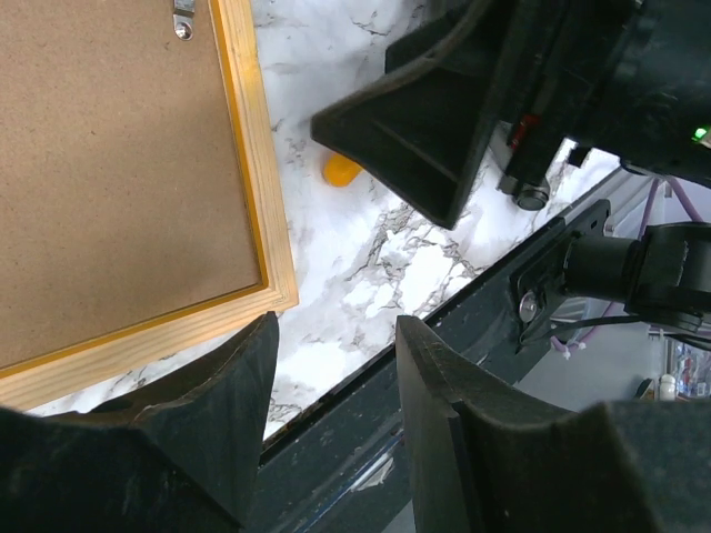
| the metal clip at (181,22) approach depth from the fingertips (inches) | 4.2 |
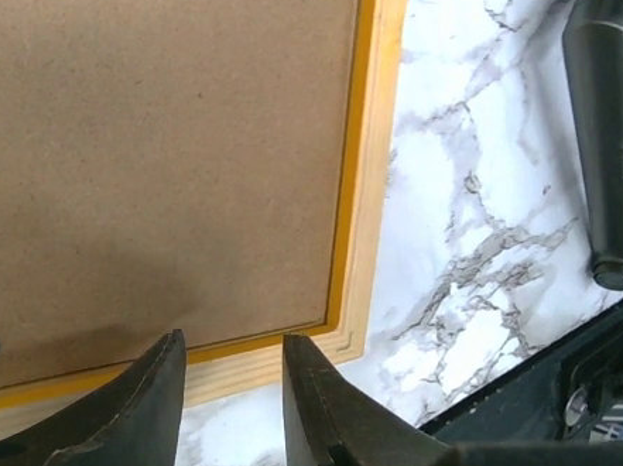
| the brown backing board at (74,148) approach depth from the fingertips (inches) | 1.2 |
